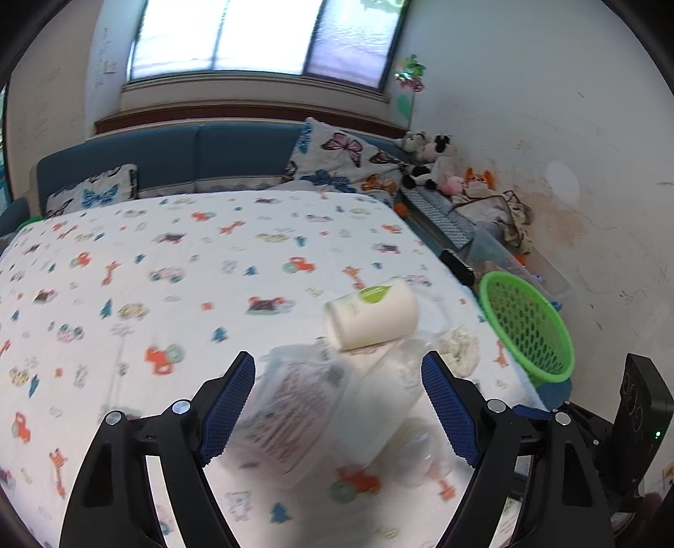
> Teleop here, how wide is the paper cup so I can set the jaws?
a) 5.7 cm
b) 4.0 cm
a) 5.7 cm
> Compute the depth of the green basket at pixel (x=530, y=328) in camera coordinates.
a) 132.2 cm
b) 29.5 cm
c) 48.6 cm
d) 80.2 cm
c) 48.6 cm
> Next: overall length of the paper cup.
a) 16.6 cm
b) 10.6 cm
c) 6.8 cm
b) 10.6 cm
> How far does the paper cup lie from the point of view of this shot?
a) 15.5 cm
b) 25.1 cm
b) 25.1 cm
